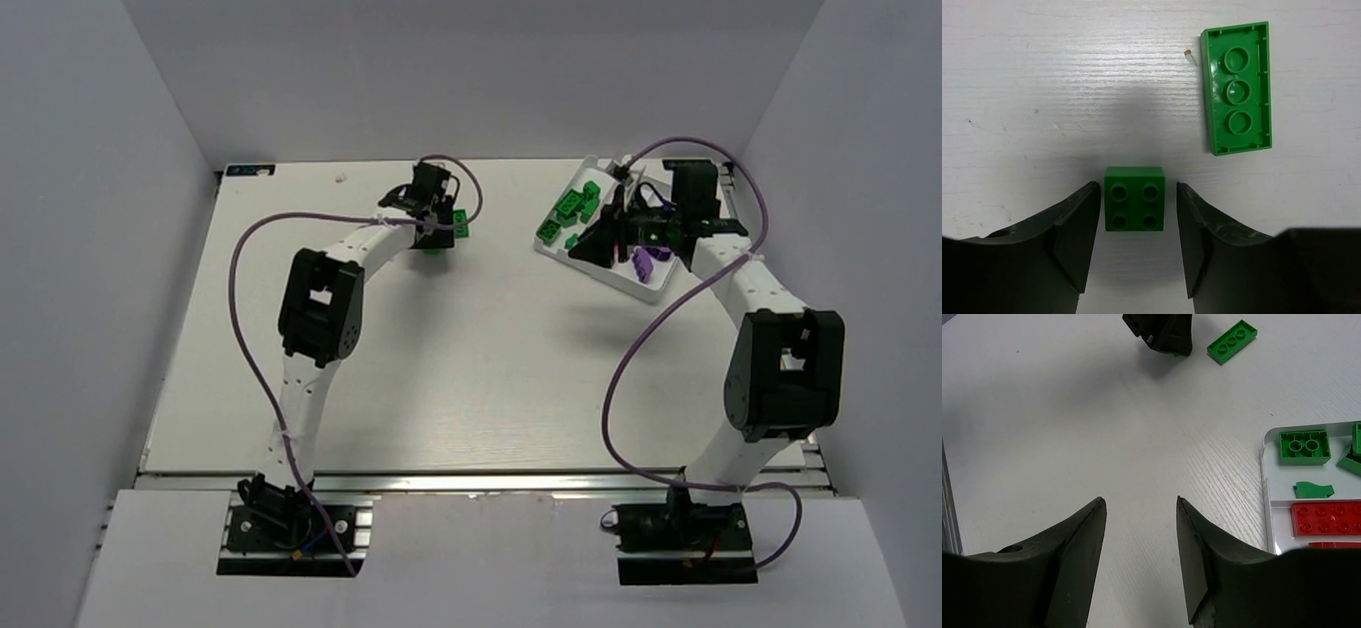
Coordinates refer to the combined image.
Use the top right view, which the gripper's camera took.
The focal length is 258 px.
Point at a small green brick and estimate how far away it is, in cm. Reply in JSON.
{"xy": [1134, 197], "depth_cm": 13.3}
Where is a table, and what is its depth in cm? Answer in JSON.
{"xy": [1034, 98], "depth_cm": 13.9}
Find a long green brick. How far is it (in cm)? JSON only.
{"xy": [1236, 88], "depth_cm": 13.6}
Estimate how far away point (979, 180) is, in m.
0.15
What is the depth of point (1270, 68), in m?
0.14
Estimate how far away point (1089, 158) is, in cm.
14.7
